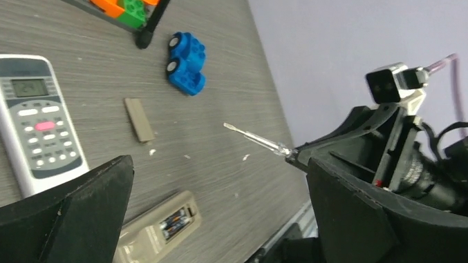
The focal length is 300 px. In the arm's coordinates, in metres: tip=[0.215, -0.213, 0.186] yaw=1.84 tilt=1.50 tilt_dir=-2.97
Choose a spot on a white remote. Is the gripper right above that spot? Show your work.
White remote: pixel (16, 75)
Where the gripper would land: (40, 222)
Offset right in the image ≈ -0.064 m
Offset up in the image ≈ 0.101 m
Image right, in the arm's axes = (cos(yaw), sin(yaw)) = (cos(1.84), sin(1.84)) = (-0.266, 0.964)
Image up, in the arm's axes = (-sin(yaw), cos(yaw)) = (-0.964, -0.266)
Move = offset right × image right + offset up × image up = -0.064 × (-0.266, 0.964) + 0.101 × (-0.964, -0.266) = (-0.080, -0.089) m
New position = tip + move = (0.215, -0.213) + (-0.080, -0.089) = (0.135, -0.302) m
Distance to move = √((-0.080)² + (-0.089)²) = 0.120 m
Lined up (within 0.02 m)? 0.120 ≥ 0.02, so no
